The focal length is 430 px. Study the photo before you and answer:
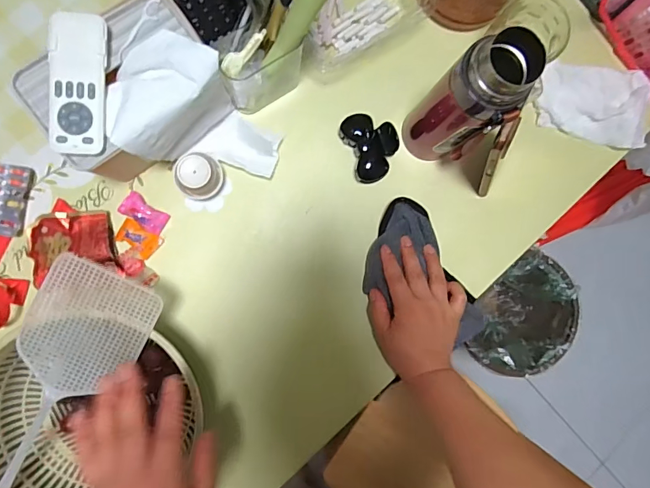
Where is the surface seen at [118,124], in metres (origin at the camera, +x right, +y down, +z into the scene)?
(-0.194, -0.112, 0.407)

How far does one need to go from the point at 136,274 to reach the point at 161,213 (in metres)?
0.07

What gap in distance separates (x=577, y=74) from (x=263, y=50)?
0.39 metres

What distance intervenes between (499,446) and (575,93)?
16.93 inches

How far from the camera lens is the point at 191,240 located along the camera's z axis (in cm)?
51.0

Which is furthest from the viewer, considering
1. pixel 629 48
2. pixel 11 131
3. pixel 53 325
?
pixel 629 48

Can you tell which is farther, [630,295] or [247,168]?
[630,295]

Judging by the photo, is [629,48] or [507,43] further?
[629,48]

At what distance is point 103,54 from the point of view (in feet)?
1.32

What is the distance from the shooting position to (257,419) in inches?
20.29

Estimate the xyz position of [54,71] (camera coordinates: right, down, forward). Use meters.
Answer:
(-0.243, -0.155, 0.391)

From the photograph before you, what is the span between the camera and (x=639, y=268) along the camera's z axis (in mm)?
1334

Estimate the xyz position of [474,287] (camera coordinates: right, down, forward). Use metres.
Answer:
(0.187, 0.054, 0.532)

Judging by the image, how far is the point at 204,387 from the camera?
500 mm

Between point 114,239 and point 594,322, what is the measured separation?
1558 mm

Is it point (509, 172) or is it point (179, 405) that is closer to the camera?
point (179, 405)

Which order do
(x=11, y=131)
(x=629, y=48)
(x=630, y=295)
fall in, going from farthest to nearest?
1. (x=630, y=295)
2. (x=629, y=48)
3. (x=11, y=131)

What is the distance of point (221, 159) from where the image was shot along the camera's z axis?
495 millimetres

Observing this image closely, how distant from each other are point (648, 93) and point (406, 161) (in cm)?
31.2

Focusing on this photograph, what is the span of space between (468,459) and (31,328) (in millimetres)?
421

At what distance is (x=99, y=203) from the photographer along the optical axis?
50.0 centimetres

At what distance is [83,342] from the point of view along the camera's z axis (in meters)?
0.42

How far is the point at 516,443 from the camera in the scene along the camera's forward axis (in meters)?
0.36
